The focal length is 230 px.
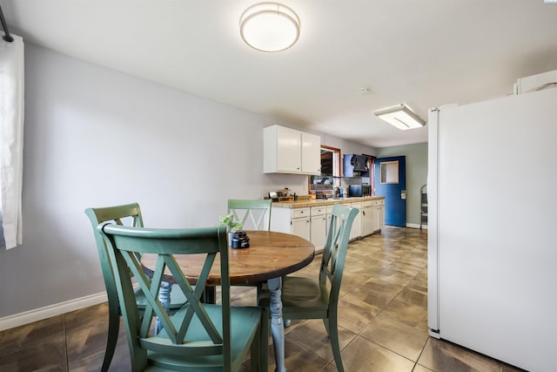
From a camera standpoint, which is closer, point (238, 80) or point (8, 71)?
point (8, 71)

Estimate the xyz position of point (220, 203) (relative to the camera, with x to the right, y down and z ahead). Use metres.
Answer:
(-0.81, 0.24, 3.27)

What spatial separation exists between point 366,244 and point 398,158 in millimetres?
3328

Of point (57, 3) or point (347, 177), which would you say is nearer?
point (57, 3)

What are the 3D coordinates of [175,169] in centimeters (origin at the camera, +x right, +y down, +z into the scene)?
(-126, -20, 284)

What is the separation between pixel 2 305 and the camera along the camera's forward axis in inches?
73.2

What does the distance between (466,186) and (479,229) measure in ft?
1.00

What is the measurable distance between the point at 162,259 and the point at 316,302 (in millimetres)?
983

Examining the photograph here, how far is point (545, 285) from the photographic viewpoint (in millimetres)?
1373

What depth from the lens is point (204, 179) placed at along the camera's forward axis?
122 inches

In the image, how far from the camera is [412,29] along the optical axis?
5.75ft

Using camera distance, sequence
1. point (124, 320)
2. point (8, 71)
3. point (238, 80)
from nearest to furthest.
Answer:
1. point (124, 320)
2. point (8, 71)
3. point (238, 80)

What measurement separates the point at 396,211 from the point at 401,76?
5.08m

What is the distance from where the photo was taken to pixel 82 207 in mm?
2203

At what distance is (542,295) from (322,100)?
109 inches

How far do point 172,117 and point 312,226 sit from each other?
263 centimetres

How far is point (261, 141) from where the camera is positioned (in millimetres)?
3834

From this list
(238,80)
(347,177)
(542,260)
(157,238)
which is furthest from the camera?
(347,177)

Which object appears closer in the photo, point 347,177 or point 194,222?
point 194,222

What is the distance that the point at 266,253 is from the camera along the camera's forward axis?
4.66ft

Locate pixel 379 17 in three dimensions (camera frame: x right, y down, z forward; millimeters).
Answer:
(709, -1184, 1641)

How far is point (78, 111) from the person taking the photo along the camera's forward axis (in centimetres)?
219

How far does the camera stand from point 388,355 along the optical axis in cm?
159
